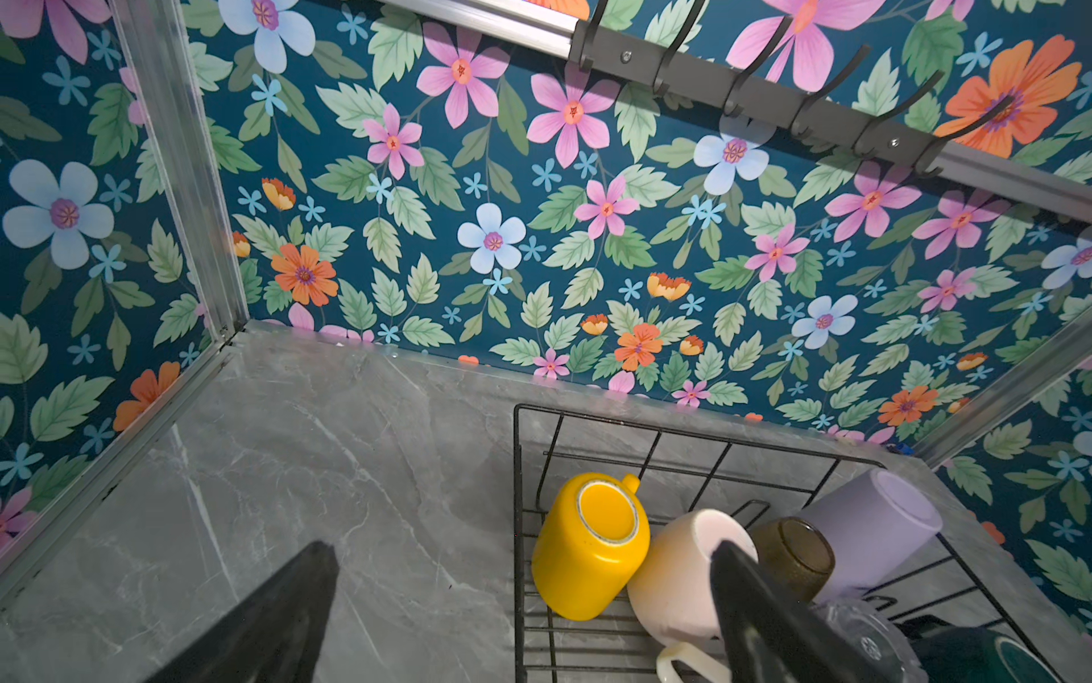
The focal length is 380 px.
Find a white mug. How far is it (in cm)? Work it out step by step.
Position in the image: (669, 589)
Edges: (657, 640), (722, 513)
Apparent span = sqrt((722 - 657)^2 + (640 - 513)^2) = 143 px
True span: about 11.9 cm
Distance from the camera = focal length * true span / apparent span = 380 * 11.9 / 143 = 31.6 cm
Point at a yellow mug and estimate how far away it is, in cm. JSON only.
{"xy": [593, 539], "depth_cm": 28.7}
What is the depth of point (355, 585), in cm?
33.6
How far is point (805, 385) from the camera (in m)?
0.63
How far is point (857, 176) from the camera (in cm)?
45.2
